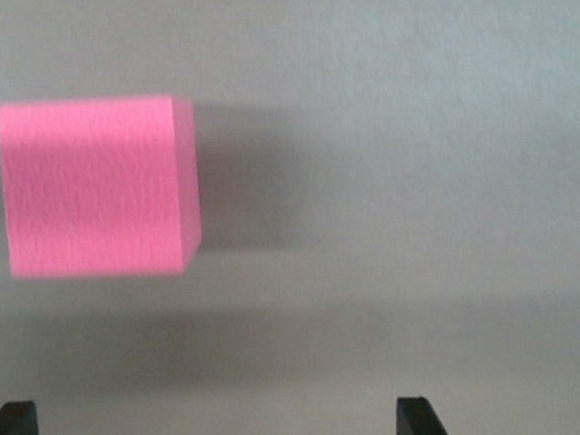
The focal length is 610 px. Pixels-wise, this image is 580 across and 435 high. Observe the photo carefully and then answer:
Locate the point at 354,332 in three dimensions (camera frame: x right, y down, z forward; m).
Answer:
(0.028, 0.051, 0.275)

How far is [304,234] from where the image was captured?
267 millimetres

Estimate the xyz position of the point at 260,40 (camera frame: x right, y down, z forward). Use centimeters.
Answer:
(-1.3, -7.5, 25.2)

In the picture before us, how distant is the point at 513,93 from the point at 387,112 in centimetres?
5.3

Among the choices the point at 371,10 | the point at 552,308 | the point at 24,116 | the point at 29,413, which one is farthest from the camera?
the point at 552,308

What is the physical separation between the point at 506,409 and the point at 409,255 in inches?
3.32

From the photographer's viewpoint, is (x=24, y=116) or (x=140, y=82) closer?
(x=24, y=116)

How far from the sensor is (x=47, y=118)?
0.649 feet

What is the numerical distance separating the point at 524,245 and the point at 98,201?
0.180 meters

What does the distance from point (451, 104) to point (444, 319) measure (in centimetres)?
9.4

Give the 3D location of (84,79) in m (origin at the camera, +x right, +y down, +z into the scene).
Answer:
(-0.088, -0.059, 0.254)

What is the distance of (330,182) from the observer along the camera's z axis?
10.37 inches

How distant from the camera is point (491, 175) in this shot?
0.264m

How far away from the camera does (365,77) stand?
256 millimetres

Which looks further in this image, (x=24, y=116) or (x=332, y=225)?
(x=332, y=225)

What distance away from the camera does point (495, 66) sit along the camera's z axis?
0.842 feet

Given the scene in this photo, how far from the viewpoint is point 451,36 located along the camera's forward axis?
0.254m

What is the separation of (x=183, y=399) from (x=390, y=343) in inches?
3.82

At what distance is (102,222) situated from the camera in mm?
205

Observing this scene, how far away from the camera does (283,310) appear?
272 millimetres

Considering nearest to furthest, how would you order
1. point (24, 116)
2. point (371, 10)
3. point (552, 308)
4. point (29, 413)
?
point (29, 413), point (24, 116), point (371, 10), point (552, 308)

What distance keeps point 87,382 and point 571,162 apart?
235 millimetres
